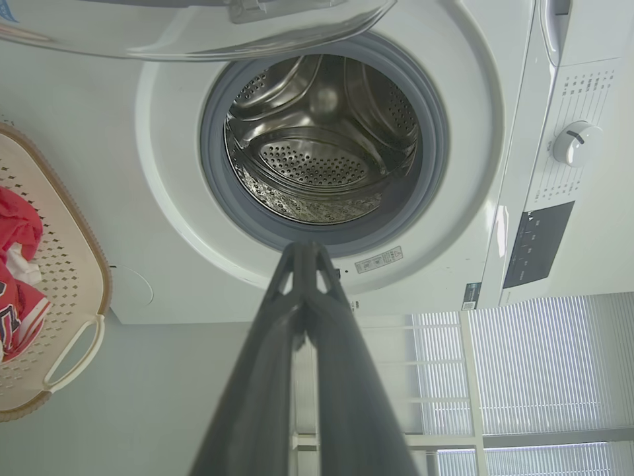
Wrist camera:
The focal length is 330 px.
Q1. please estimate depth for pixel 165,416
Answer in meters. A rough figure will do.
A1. 0.84

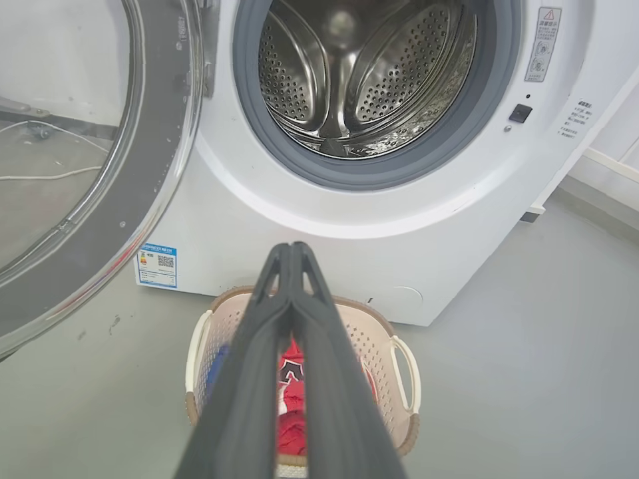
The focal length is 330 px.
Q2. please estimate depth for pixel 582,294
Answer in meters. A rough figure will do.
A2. 1.01

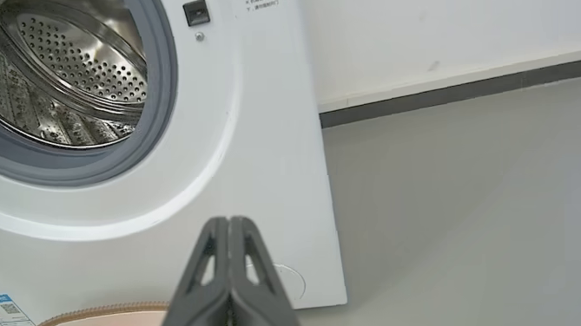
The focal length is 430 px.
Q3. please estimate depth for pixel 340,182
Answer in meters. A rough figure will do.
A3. 0.94

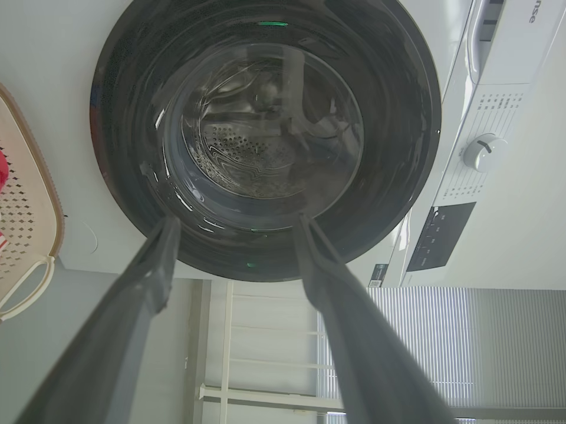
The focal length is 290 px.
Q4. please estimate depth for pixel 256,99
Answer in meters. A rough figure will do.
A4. 0.45

